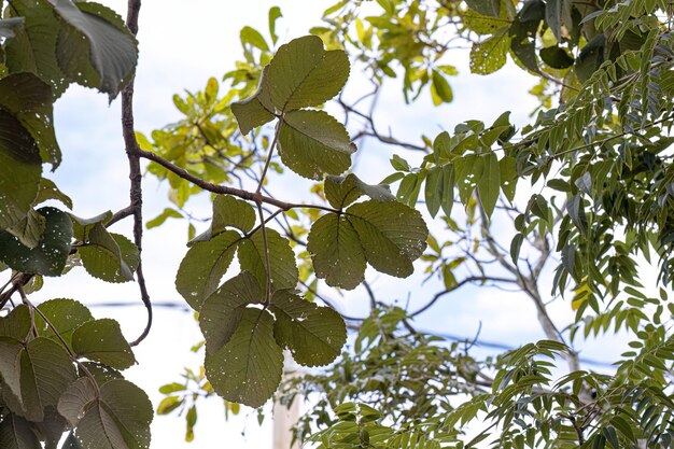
(1) Estimate the actual length of the thin twig at (266, 254). A rough figure will do.
Solution: 0.1 m
(2) width of the green leaf at (247, 361)? A rough figure will do.
Solution: 0.1 m
(3) Estimate the distance between the camera and the thin twig at (266, 254).
[a] 1.8 m [b] 1.3 m
Solution: b
